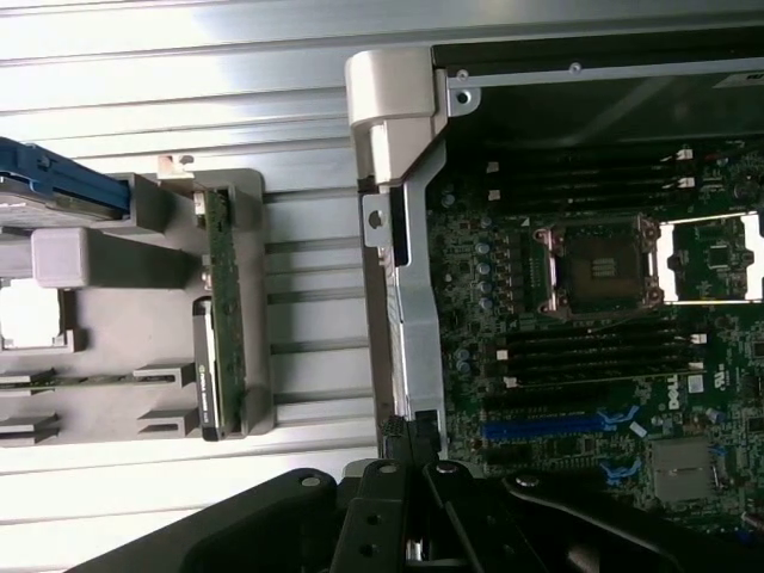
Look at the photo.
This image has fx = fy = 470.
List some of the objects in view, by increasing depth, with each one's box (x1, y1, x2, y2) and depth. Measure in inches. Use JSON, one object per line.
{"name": "open desktop computer chassis", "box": [346, 27, 764, 455], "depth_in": 7.9}
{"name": "gray plastic block", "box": [31, 228, 198, 289], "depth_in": 8.8}
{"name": "gray plastic block", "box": [133, 363, 196, 388], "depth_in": 13.4}
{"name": "gray plastic block", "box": [137, 408, 199, 438], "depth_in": 13.4}
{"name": "gray plastic block", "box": [91, 174, 174, 235], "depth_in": 13.5}
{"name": "white square component", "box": [0, 278, 61, 349], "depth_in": 13.6}
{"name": "green motherboard", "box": [427, 138, 764, 538], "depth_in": 13.9}
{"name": "white square component", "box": [688, 374, 704, 394], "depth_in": 14.1}

